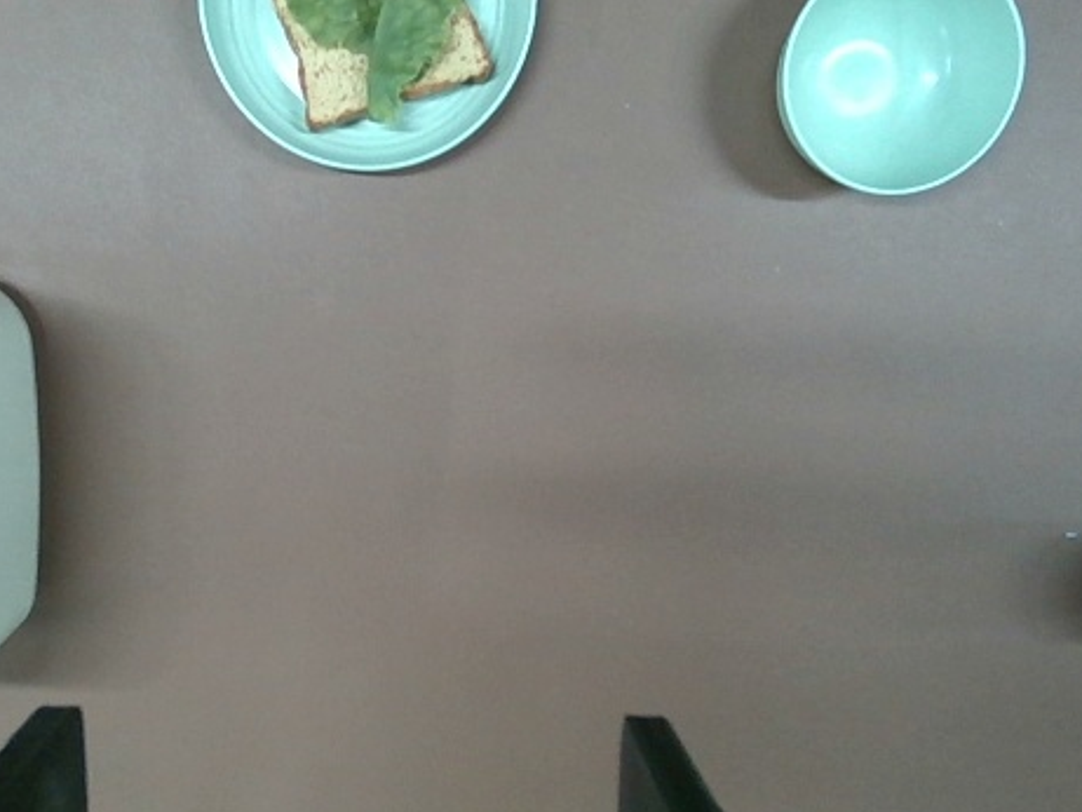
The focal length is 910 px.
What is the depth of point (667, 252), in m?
0.583
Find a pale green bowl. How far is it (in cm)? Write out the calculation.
Position in the image: (902, 64)
Edge pixels: (809, 5), (1000, 133)
Span in the image = sqrt((1000 - 809)^2 + (133 - 5)^2) = 230 px
Actual span: about 13.1 cm
Distance from the camera = focal length * actual span / span in the image = 910 * 13.1 / 230 = 51.8 cm
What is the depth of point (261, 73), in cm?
54.9
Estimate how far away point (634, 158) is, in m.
0.570
